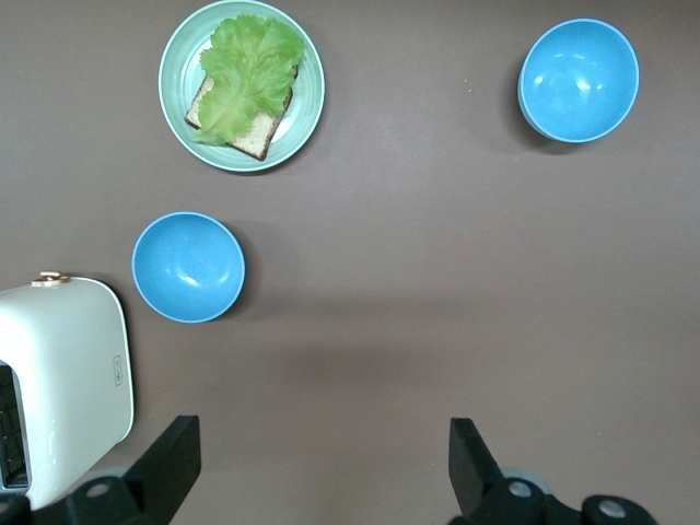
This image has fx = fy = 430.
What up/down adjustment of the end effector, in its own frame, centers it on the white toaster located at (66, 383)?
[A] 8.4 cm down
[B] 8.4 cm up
[A]
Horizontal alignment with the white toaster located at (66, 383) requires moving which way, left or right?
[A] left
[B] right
[A]
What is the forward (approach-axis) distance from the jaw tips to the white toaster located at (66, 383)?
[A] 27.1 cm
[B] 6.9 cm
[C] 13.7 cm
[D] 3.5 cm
[A]
